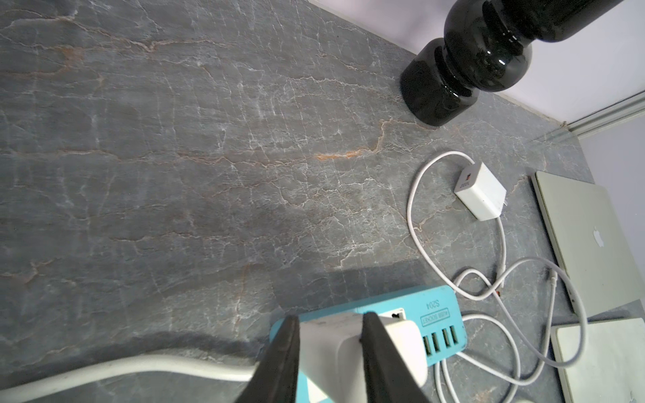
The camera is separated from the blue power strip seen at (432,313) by 0.188 m.
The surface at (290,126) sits 0.215 m from the camera.
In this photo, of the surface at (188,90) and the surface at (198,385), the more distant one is the surface at (188,90).
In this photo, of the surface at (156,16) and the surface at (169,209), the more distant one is the surface at (156,16).
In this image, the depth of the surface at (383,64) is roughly 0.303 m.
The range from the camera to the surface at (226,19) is 0.219 m.
